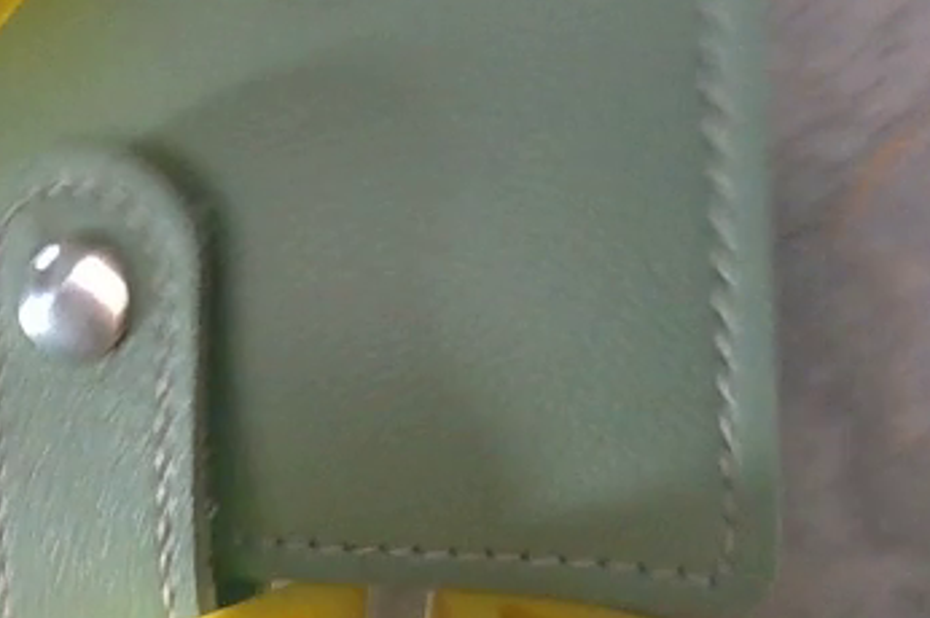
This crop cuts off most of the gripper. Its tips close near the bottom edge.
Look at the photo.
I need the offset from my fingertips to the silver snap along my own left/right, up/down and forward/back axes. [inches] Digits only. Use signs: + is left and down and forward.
1.1, -1.2, 0.2
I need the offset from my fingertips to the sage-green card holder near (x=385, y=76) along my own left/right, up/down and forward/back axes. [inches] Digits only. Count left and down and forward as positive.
0.1, -1.8, 0.4
